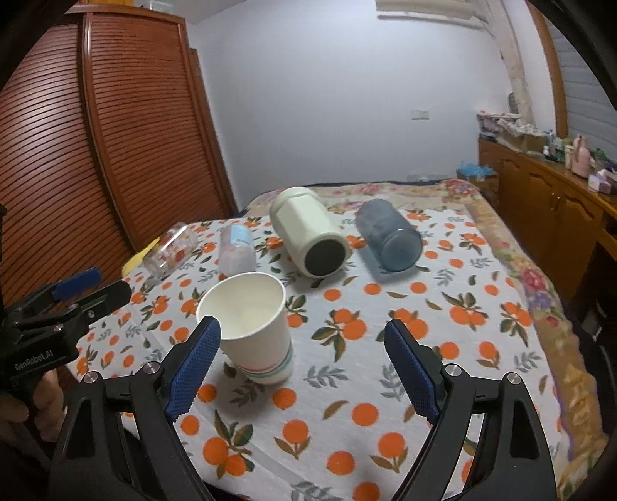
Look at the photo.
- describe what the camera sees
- A gripper is held over a bed with a fruit-print sheet, with several containers on it, in a room with pale walls and wooden furniture.
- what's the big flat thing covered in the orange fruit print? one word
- Bed
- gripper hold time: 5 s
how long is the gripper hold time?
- 5 s
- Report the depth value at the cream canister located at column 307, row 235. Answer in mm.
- about 271 mm
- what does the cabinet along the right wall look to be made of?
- Brown wood
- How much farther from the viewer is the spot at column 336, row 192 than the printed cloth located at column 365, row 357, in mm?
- about 1162 mm
